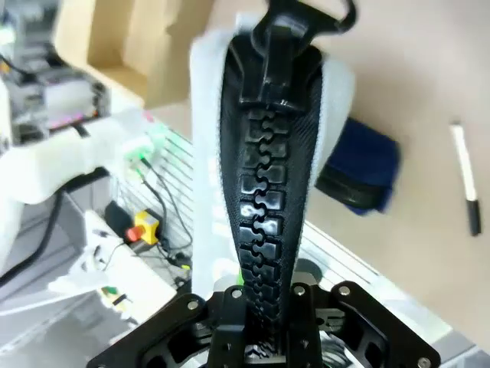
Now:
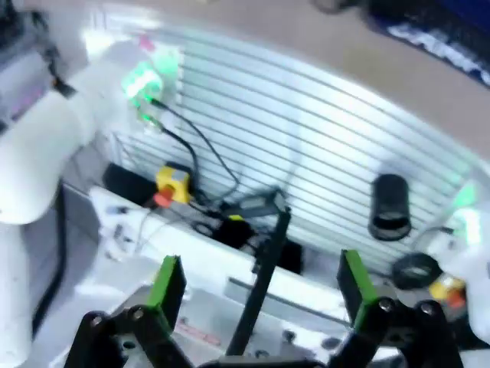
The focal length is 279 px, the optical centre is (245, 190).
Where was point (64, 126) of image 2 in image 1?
[74, 155]
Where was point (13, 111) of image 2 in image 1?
[51, 124]
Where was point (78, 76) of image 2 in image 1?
[95, 124]
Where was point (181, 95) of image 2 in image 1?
[164, 160]
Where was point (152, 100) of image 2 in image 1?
[142, 158]
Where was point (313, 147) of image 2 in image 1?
hidden
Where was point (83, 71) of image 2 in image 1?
[100, 121]
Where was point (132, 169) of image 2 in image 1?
[122, 206]
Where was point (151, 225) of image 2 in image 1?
[120, 253]
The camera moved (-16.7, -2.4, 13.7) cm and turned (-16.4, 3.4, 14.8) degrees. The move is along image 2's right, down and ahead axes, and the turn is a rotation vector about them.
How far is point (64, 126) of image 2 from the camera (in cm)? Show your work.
Same point in image 1: (74, 155)
Lens distortion: too large to triangulate
Estimated depth: about 35.0 cm
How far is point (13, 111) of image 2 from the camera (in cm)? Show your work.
Same point in image 1: (51, 124)
Lens distortion: too large to triangulate
Estimated depth: about 162.6 cm
